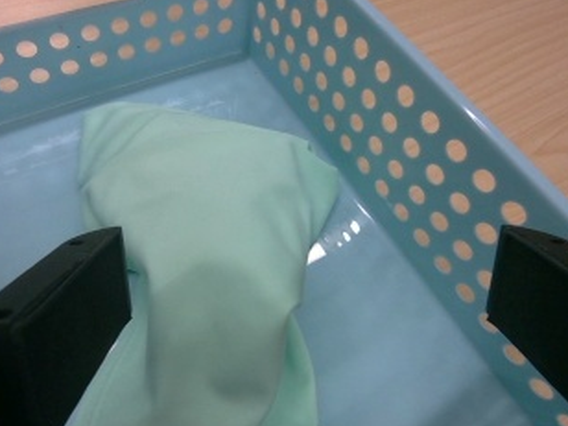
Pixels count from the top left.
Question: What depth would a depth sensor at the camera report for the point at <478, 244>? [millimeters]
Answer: ~159 millimeters.

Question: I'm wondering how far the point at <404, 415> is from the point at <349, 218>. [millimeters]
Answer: ~93 millimeters.

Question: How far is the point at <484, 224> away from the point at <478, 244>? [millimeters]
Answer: ~10 millimeters.

